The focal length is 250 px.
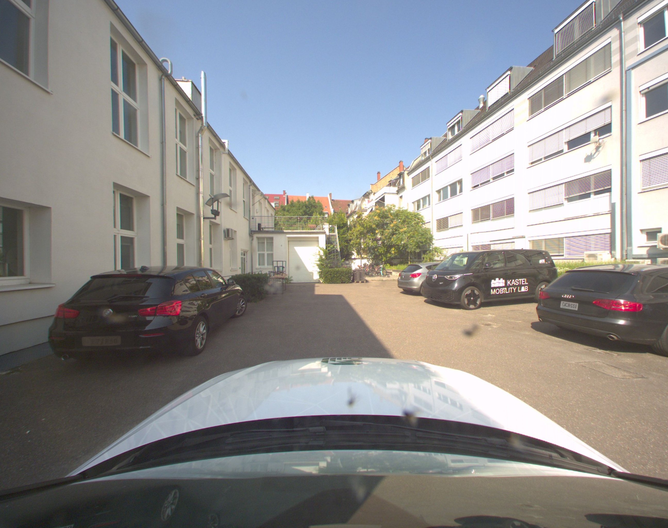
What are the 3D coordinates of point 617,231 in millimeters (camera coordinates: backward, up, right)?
(-11975, 1463, 13348)

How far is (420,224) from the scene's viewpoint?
85.7 ft

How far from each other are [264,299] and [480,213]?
18.9 metres

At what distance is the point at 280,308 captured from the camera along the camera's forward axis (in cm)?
795

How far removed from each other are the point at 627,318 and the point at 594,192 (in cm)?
1345

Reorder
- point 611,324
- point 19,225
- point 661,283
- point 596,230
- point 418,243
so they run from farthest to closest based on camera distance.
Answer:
point 418,243, point 596,230, point 19,225, point 661,283, point 611,324

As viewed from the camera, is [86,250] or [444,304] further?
[444,304]

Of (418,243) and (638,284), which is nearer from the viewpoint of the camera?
(638,284)

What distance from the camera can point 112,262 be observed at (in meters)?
6.11

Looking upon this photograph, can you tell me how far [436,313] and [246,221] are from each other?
49.7ft

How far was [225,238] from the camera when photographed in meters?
13.6

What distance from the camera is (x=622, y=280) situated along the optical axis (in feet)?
13.4

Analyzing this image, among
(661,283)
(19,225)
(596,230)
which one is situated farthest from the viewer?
(596,230)

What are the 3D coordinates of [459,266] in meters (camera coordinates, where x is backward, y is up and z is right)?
(-8.33, -0.13, 4.02)

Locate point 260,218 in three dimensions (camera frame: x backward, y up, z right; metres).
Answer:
(-24.02, 4.14, -7.49)

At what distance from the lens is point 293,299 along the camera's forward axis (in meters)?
9.85

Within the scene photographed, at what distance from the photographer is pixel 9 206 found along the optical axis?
443 centimetres

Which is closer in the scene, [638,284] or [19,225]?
[638,284]

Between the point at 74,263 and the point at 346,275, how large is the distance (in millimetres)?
14094

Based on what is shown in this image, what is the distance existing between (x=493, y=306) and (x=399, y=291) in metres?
4.66

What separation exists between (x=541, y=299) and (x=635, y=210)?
11609mm

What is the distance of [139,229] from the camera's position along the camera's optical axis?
752 centimetres

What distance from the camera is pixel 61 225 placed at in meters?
4.92
